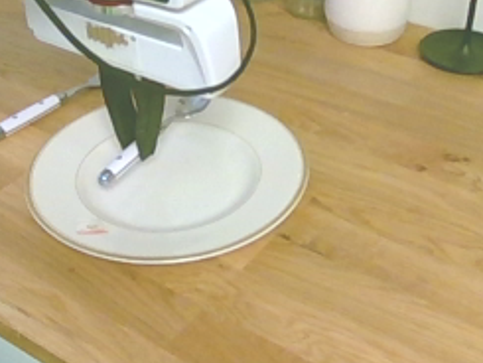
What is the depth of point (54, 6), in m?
0.640
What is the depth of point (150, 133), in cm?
68.9
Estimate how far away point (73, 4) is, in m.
0.629
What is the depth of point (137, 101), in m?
0.662
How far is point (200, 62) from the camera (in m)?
0.580
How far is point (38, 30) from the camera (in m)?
0.668
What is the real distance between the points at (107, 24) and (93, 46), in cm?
3.1
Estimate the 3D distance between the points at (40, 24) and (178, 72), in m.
0.145
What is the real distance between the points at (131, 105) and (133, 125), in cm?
2.1
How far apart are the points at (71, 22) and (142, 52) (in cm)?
7.3
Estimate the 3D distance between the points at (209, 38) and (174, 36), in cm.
3.5
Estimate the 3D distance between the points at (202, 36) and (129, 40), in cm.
8.0
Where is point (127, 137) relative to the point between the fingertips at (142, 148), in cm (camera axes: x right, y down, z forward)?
-1.2, -1.0, -1.6
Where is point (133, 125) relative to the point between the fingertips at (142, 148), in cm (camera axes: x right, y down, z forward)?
-0.6, -2.0, -1.7
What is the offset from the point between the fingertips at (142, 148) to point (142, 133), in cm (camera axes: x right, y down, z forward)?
0.5, -1.2, -3.2
